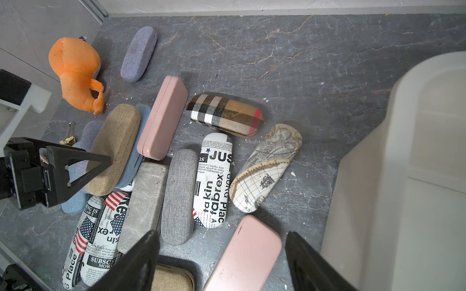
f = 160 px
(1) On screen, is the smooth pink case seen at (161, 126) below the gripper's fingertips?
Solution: No.
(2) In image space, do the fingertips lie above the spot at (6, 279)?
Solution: Yes.
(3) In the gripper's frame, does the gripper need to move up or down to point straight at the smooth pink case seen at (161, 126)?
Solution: Down.
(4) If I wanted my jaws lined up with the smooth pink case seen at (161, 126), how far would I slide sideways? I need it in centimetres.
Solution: 12.4 centimetres to the left.
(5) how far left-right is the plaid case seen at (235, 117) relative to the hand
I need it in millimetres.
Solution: 18 millimetres to the right.
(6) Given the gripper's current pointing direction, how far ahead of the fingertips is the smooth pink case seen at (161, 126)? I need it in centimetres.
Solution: 23.1 centimetres.
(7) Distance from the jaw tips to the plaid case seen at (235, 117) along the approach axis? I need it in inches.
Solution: 9.0 inches.
